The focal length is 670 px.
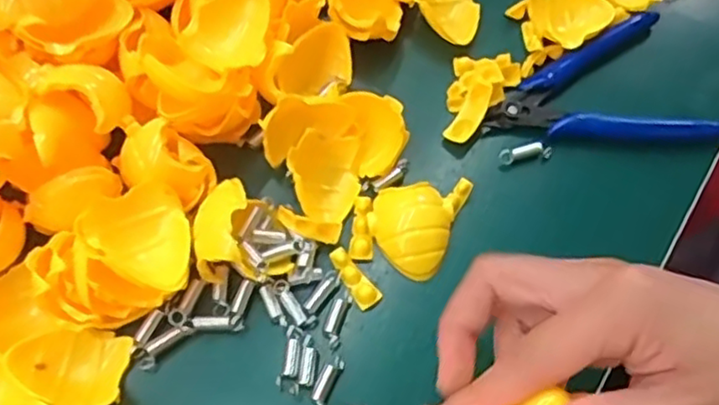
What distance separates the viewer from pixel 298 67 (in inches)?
13.80

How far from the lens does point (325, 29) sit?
345 millimetres

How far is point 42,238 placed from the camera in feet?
1.009

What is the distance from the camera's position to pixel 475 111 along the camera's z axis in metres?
0.331

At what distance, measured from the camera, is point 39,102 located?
0.288 m

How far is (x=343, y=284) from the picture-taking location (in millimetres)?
303

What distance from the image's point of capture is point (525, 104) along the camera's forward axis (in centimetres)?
33.5

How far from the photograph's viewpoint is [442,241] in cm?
30.6

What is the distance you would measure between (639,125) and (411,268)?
0.456 ft

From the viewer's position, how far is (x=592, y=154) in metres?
0.333

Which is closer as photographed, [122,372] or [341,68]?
[122,372]

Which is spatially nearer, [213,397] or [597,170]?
[213,397]

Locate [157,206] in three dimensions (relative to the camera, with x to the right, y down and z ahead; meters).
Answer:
(-0.085, 0.002, 0.292)

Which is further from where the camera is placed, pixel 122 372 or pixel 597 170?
pixel 597 170

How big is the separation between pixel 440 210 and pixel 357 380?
3.38 inches

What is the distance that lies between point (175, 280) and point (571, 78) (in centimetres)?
22.2

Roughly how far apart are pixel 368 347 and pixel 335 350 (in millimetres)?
15

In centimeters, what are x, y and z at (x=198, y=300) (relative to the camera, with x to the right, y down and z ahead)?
(-7.0, 4.3, 29.9)

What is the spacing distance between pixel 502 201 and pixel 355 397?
12.1 centimetres

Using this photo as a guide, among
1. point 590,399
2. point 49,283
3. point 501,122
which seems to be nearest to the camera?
point 590,399

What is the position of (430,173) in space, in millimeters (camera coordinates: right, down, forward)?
(36, -15, 334)

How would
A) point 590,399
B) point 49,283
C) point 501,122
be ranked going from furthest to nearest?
1. point 501,122
2. point 49,283
3. point 590,399

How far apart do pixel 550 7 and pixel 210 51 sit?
0.586 ft
